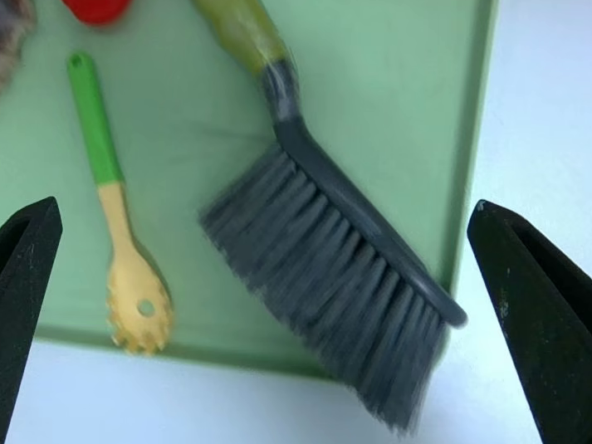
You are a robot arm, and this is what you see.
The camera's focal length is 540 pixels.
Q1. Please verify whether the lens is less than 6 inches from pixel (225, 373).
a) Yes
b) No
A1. b

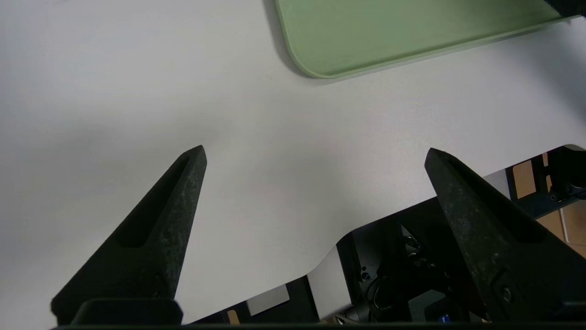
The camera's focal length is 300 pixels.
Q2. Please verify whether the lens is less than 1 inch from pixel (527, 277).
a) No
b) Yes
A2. a

